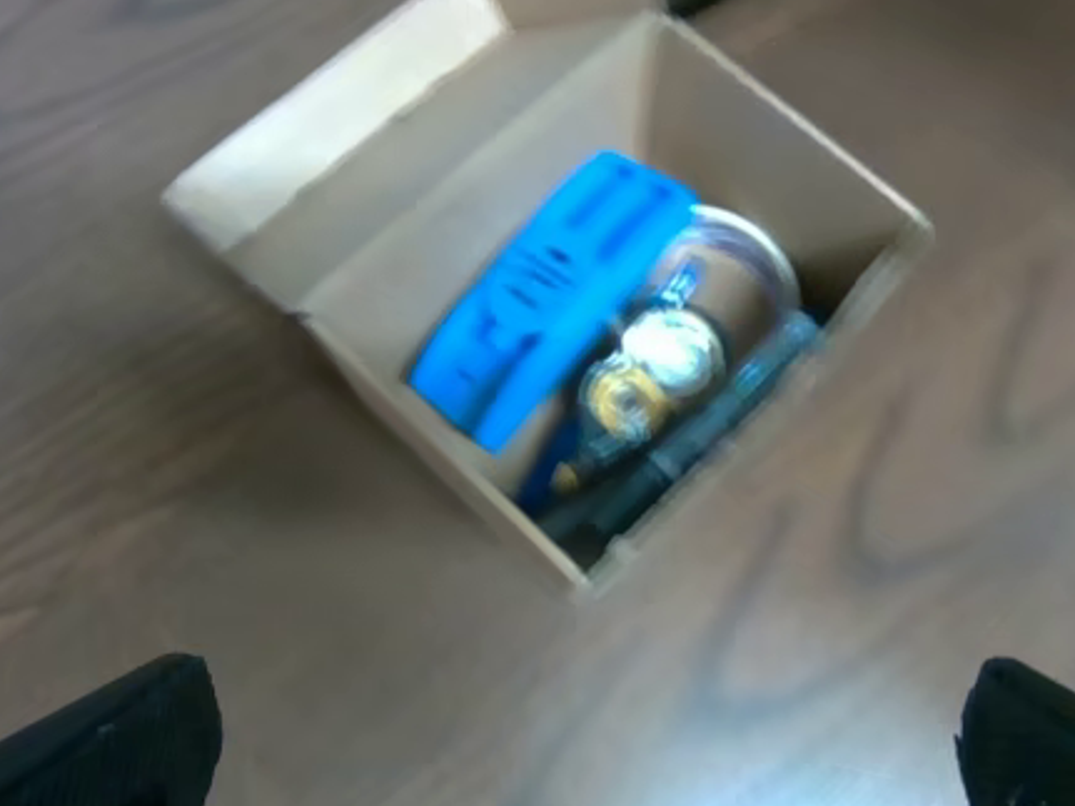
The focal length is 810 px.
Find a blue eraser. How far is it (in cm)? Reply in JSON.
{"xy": [517, 335], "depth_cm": 35.4}
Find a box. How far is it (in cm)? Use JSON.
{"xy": [530, 68], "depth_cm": 37.1}
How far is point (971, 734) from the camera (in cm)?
9.4
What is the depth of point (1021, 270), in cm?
41.3
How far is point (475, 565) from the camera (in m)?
0.36
